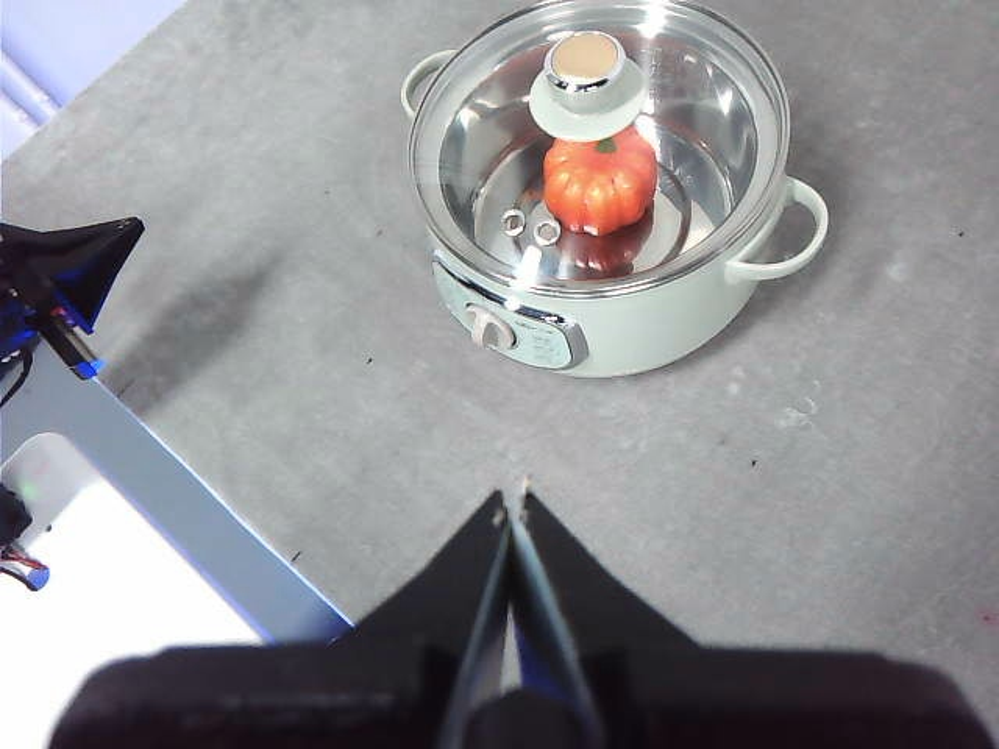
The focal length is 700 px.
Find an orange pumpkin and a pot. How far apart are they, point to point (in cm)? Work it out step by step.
Orange pumpkin: at (601, 178), depth ≈ 46.7 cm
Pot: at (611, 320), depth ≈ 42.5 cm
Offset in the image plane ≈ 9.7 cm
Depth offset = 46.7 - 42.5 = 4.2 cm
Total distance = sqrt(offset in the image plane^2 + depth offset^2) = sqrt(9.7^2 + 4.2^2) = 10.6 cm
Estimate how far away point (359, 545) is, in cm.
50.5
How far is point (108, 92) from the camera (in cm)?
74.3
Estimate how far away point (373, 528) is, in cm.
50.9
